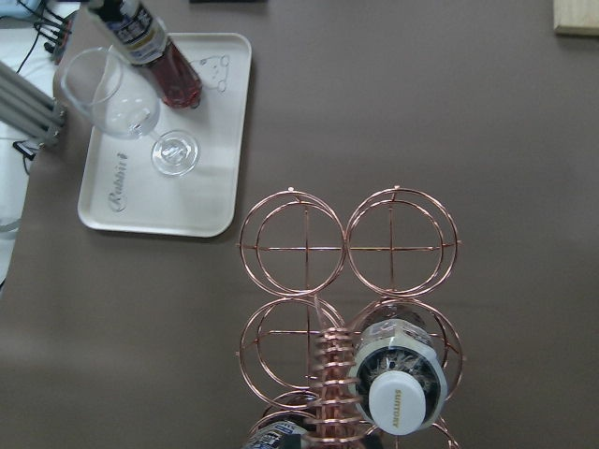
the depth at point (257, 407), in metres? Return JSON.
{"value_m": 0.520}
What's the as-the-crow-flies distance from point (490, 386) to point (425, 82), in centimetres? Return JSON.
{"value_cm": 38.8}
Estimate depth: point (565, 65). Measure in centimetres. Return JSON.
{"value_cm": 56.2}
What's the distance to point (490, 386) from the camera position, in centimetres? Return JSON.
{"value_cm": 49.0}
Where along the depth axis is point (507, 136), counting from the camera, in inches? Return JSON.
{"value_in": 21.7}
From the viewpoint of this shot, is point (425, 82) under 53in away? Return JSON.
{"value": true}
